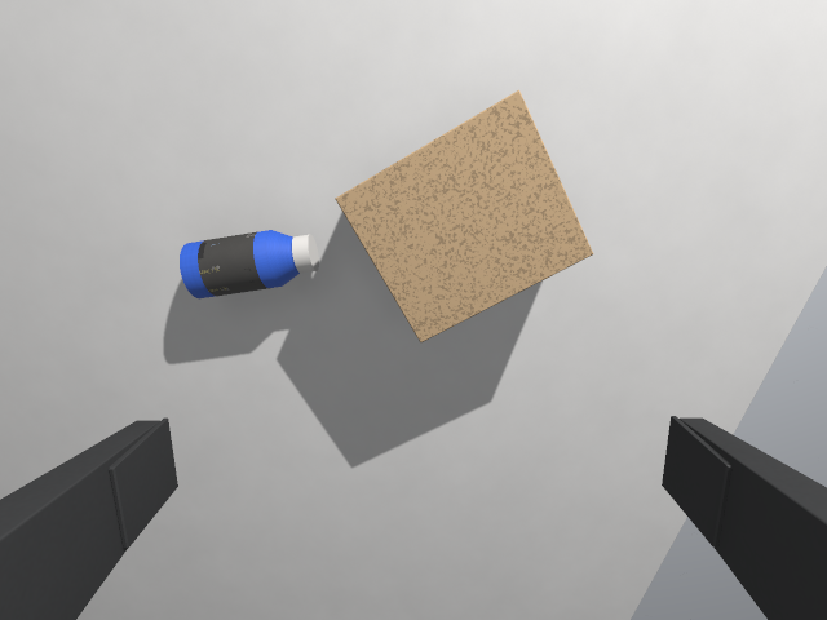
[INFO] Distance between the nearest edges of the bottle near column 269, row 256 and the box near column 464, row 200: 4 cm
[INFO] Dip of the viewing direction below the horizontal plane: 72°
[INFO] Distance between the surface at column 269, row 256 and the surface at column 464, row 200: 16 cm
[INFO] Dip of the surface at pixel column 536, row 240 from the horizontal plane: 0°
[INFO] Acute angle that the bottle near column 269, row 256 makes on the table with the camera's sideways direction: 9°
